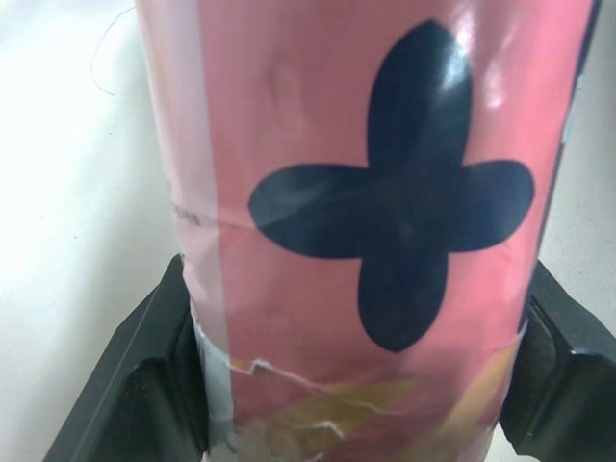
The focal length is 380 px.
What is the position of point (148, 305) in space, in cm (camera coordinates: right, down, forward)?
(-2.8, 1.3, 6.5)

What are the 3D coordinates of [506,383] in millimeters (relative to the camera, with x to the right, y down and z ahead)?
(33, 25, 62)

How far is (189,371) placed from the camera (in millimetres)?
62

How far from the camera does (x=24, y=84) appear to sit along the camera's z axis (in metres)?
0.19

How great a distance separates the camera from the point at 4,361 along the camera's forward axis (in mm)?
125

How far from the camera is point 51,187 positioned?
0.16 m

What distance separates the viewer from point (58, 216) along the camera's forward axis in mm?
149

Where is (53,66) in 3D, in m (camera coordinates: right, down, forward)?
(-0.130, -0.084, 0.190)

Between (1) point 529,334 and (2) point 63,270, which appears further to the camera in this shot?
(2) point 63,270

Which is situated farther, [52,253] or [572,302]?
[52,253]

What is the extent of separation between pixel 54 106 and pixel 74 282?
0.10 m

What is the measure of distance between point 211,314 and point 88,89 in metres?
0.17

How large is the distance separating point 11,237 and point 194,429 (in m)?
0.13

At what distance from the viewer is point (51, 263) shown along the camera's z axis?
140mm

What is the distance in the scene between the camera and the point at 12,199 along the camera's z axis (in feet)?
0.51

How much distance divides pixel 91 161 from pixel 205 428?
0.446ft

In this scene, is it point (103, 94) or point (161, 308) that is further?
point (103, 94)

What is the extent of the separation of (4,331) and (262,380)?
0.12 meters

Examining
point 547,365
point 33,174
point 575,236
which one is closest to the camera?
point 547,365

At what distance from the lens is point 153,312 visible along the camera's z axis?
0.210 feet

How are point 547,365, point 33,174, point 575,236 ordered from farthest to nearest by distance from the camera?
point 33,174 → point 575,236 → point 547,365

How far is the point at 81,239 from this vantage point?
0.468 ft

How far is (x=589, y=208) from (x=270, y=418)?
12.5cm
